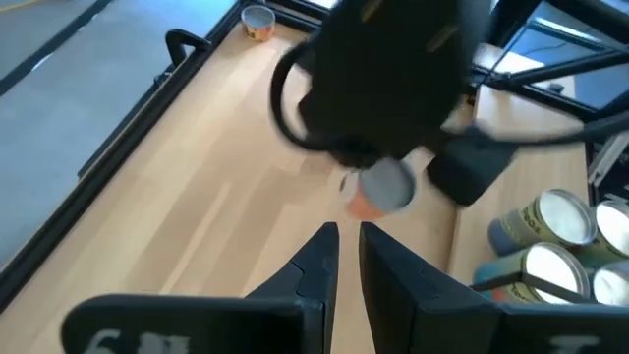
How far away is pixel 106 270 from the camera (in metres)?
0.400

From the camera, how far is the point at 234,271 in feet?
1.380

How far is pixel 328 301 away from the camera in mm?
60

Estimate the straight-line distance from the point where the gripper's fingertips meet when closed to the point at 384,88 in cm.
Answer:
6.2

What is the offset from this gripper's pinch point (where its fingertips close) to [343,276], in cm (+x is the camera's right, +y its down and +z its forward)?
(2.6, 11.3, 32.7)

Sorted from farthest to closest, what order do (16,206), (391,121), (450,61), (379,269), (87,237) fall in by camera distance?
(16,206)
(87,237)
(391,121)
(450,61)
(379,269)

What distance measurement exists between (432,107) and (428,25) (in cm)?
3.1

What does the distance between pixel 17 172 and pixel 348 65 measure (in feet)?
5.491

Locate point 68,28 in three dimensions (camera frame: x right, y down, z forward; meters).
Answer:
(-1.316, -0.805, 1.662)

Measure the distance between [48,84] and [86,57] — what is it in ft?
0.725

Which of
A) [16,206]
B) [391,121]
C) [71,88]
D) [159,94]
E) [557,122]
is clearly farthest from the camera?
[71,88]

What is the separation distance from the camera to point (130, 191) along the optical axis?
0.452 meters

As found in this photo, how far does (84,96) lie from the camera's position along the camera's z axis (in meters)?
1.477

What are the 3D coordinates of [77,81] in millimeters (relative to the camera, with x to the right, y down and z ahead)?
(-1157, -478, 1514)

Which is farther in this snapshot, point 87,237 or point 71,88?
point 71,88

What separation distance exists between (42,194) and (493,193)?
155.1cm

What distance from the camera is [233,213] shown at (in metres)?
0.457

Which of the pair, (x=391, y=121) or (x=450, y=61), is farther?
(x=391, y=121)

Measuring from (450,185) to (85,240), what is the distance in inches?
17.61

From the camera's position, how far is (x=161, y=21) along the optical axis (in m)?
1.779

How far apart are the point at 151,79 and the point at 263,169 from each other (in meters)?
1.397

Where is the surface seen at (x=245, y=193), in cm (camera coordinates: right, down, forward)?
(-10.7, 1.9, 47.4)

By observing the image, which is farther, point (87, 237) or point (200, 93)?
point (200, 93)

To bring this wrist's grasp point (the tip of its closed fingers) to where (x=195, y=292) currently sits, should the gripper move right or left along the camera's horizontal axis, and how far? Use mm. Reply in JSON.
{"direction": "left", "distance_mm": 166}

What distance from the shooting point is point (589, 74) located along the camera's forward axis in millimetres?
645

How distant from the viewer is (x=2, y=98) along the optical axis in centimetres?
142.1

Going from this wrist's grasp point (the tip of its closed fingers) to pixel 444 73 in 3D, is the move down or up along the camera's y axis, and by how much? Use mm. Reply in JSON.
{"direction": "up", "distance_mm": 59}
